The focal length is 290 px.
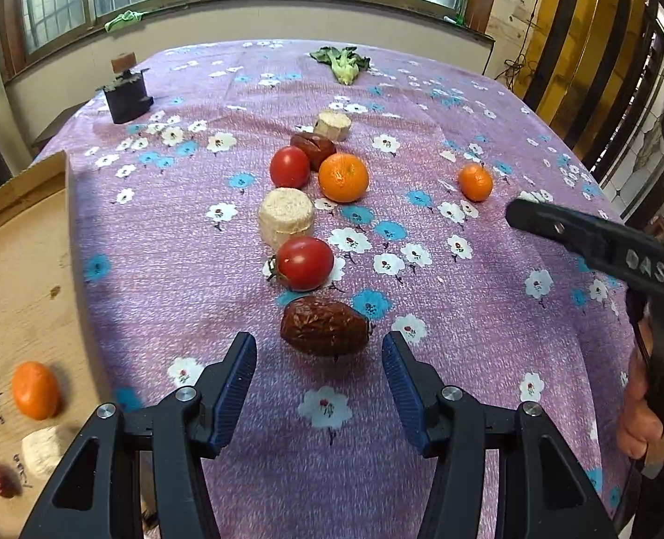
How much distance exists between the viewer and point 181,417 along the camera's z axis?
0.065 metres

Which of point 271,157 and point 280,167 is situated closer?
point 280,167

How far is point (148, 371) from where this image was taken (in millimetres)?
124

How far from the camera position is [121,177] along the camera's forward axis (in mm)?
204

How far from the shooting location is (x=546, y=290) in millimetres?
187

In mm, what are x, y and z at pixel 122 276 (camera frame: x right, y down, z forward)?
(-137, 5, 152)

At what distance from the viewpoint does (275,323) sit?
5.98 inches

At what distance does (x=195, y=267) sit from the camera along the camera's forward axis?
164mm

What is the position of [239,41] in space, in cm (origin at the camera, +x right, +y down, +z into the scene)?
(-21.0, -53.3, 48.9)

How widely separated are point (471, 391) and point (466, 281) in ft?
0.249

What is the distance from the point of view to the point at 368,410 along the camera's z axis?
0.132 meters

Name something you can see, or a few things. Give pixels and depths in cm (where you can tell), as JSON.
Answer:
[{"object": "pale cake", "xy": [285, 217], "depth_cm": 15.7}, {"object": "tomato", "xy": [304, 264], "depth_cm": 14.9}, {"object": "cardboard tray", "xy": [16, 261]}, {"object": "mandarin", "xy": [36, 390]}, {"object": "wrinkled red date", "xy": [325, 326], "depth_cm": 13.4}, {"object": "flowered tablecloth", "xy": [472, 377], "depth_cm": 14.6}]

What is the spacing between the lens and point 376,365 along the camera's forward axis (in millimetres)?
145

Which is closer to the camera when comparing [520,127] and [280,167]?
[280,167]

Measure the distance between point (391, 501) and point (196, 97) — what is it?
1.449ft

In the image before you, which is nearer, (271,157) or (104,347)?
(104,347)

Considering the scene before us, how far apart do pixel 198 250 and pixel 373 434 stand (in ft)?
0.495

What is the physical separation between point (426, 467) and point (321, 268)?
0.399 feet
